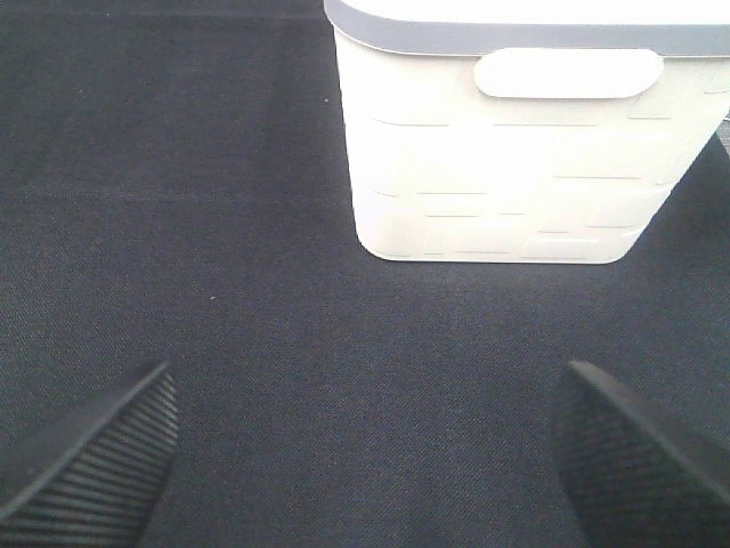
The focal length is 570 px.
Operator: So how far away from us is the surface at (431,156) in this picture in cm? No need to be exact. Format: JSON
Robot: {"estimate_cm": 36}
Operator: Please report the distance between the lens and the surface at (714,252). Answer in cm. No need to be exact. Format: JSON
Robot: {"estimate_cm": 47}
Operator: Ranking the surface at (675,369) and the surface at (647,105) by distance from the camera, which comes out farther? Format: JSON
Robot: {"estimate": "surface at (675,369)"}
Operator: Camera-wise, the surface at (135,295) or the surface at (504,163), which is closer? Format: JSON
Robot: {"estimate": "surface at (504,163)"}
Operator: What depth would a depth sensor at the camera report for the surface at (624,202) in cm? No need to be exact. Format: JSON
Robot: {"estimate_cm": 39}
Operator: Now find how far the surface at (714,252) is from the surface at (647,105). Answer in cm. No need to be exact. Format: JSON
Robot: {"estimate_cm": 21}
